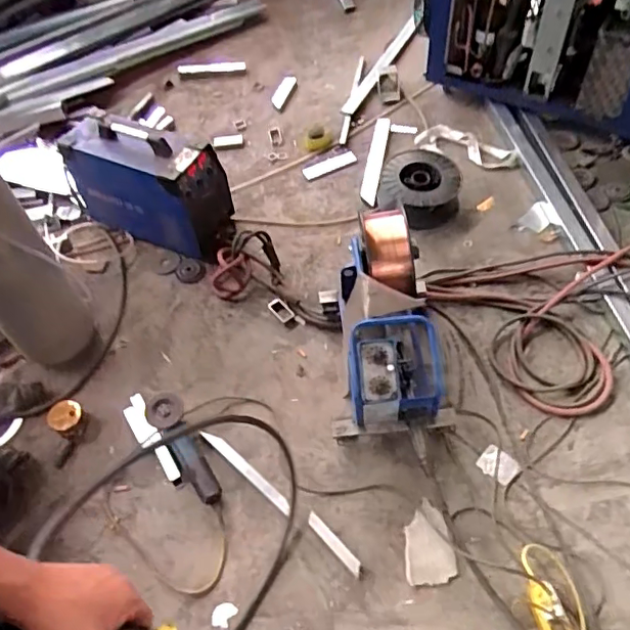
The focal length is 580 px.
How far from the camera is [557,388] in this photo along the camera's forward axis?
4.809 ft

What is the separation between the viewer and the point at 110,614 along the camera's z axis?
1.595 feet

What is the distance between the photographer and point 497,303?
1598mm

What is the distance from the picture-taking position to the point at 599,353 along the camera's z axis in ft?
4.987

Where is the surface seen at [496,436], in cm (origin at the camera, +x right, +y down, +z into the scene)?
(44.0, 29.4, 139.5)

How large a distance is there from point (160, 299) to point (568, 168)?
1.379 m

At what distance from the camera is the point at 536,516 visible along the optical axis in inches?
50.66

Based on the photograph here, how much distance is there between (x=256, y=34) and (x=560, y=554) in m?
2.328

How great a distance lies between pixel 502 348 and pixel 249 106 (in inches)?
49.06

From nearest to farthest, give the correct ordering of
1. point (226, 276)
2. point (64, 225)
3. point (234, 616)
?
point (234, 616) < point (226, 276) < point (64, 225)

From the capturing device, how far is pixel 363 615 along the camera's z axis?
120.1 cm

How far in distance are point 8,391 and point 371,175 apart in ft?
4.018

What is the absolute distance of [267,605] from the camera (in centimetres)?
122.7

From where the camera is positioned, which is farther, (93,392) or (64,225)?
(64,225)

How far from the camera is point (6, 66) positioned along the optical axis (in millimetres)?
2469

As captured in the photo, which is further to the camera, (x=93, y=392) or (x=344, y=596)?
(x=93, y=392)

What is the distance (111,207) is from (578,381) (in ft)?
4.571

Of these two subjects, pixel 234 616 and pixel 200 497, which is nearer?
pixel 234 616

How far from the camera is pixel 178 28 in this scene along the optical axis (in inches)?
101.27

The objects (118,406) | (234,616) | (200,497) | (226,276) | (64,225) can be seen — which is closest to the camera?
(234,616)

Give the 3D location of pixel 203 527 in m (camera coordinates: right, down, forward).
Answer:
(-0.255, 0.483, 1.309)

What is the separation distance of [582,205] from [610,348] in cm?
57.7

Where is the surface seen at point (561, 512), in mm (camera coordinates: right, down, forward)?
(558, 447, 1301)
